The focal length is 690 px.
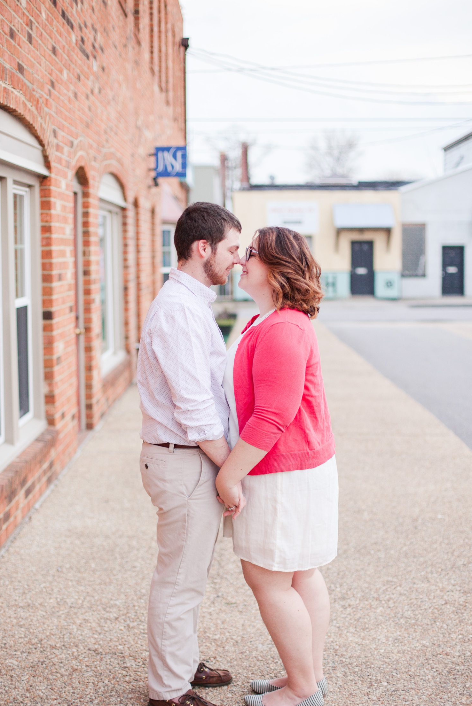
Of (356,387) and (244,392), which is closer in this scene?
(244,392)

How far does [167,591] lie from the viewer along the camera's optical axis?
8.15 feet

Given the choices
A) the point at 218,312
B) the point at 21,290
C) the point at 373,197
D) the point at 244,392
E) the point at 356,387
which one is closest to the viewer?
the point at 244,392

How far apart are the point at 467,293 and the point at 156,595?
31.7m

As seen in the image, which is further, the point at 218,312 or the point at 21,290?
the point at 218,312

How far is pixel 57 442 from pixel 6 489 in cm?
129

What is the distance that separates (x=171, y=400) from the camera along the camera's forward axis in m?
2.44

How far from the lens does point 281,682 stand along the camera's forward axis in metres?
2.68

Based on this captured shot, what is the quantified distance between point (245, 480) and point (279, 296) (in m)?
0.66

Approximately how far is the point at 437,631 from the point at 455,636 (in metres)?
0.08

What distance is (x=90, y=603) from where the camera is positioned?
344cm

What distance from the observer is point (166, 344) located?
2349 millimetres

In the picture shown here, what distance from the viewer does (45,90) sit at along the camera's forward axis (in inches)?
187

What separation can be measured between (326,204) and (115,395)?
24379 millimetres

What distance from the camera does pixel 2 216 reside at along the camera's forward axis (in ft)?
14.2

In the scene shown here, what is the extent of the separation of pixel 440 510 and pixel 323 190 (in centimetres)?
2742

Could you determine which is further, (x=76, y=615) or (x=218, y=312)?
(x=218, y=312)

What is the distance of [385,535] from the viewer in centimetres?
437

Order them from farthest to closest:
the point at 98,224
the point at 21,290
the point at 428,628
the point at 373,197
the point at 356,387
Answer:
the point at 373,197
the point at 356,387
the point at 98,224
the point at 21,290
the point at 428,628

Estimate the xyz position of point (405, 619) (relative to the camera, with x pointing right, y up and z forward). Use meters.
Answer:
(0.81, -1.28, 3.30)

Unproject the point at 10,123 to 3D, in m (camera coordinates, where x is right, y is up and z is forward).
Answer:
(-1.35, 1.37, 4.13)

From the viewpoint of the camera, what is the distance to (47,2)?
4691 millimetres

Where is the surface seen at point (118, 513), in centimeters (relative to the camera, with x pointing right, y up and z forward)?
(-80, -109, 469)
